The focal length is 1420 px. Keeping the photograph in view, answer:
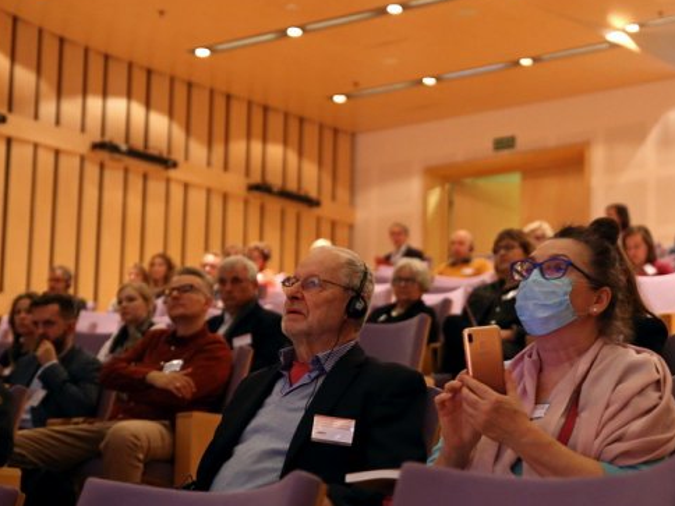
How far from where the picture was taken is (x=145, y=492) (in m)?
2.28

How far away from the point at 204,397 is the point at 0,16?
7801 millimetres

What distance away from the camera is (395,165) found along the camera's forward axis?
49.7ft

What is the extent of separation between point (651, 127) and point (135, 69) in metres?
4.87

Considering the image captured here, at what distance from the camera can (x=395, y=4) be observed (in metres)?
11.4

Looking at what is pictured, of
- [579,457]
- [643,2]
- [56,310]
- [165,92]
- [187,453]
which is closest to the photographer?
[579,457]

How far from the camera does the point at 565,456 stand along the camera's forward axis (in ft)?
7.92

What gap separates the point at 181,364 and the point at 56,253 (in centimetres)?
760

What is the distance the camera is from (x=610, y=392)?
2579 mm

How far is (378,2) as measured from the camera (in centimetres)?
1136

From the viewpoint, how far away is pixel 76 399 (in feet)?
17.6

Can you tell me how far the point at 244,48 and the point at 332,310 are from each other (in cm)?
937

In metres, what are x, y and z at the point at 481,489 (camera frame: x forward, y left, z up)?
(1.92, -0.20, -0.32)

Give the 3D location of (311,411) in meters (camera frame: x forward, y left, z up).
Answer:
(3.20, 0.06, -0.36)

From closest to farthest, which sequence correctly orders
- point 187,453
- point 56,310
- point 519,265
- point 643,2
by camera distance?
point 519,265, point 187,453, point 56,310, point 643,2

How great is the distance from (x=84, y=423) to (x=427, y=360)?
2.31 meters

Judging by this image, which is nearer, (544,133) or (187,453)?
(187,453)

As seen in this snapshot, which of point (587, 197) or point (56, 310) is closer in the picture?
point (56, 310)

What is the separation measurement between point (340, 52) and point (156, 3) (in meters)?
1.90

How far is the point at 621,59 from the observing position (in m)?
12.7

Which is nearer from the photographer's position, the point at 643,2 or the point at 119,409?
the point at 119,409

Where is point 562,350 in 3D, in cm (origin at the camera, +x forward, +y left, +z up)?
(276, -44, -19)

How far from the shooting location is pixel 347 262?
357cm
